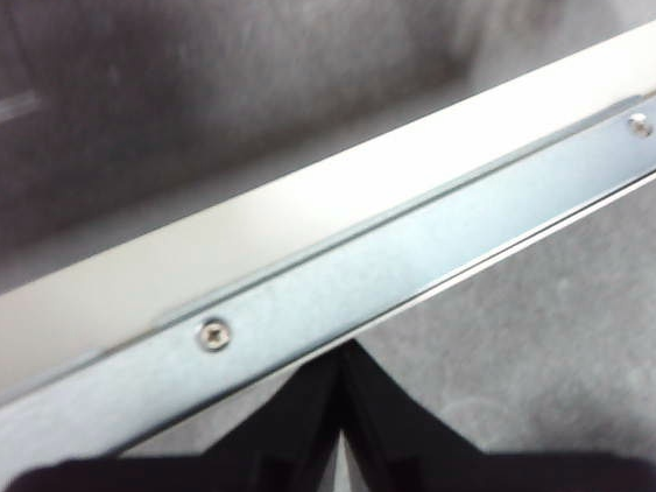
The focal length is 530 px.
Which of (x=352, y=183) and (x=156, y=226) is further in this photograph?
(x=156, y=226)

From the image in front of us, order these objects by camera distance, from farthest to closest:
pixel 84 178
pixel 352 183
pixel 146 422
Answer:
pixel 84 178 > pixel 352 183 > pixel 146 422

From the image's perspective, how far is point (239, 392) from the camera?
0.109 meters

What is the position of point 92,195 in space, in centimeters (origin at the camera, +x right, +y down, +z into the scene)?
(-8.1, -1.8, 18.6)

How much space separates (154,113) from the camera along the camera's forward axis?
7.61 inches

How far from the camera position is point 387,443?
0.081 metres

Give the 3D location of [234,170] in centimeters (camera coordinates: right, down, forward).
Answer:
(-3.5, -2.8, 19.7)

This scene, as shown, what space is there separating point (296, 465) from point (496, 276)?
6.33 inches

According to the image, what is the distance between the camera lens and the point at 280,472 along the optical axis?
2.64 inches

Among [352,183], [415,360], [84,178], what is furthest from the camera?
[415,360]

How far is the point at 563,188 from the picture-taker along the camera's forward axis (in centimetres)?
14.0

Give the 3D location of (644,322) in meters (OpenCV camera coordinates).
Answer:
(0.140, 0.034, 0.232)

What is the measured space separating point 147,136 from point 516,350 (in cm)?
16.6

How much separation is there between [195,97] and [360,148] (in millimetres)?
83

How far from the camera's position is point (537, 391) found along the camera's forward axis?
217 millimetres

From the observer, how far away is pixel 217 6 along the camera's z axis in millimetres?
203

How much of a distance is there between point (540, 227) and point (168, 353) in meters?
0.096

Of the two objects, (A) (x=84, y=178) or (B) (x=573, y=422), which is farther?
(B) (x=573, y=422)

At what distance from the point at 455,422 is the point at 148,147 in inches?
6.12

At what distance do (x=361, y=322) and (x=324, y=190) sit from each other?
3.8 centimetres

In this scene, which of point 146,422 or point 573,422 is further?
point 573,422

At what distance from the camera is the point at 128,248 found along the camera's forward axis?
128 millimetres

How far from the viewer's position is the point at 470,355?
0.212 m
